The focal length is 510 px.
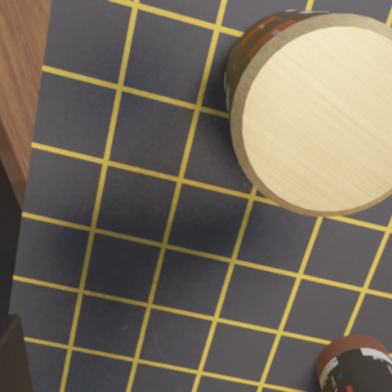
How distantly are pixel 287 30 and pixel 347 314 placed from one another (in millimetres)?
221

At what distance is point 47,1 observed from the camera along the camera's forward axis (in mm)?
272

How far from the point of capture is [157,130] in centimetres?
29.4

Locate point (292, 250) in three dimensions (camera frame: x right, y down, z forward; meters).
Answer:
(0.060, 0.034, 0.318)

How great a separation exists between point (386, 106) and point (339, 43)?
2.8 centimetres

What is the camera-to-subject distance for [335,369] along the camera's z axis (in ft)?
1.045

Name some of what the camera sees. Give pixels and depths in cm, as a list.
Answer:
- can (327, 110): 17.7 cm

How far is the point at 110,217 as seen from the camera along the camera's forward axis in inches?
12.35

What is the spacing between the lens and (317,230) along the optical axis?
31.2 centimetres

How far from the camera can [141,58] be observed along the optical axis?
280 millimetres

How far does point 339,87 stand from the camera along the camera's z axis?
174mm

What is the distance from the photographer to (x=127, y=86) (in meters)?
0.286

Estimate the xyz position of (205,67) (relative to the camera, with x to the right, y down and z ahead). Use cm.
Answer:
(0.5, -7.0, 28.1)
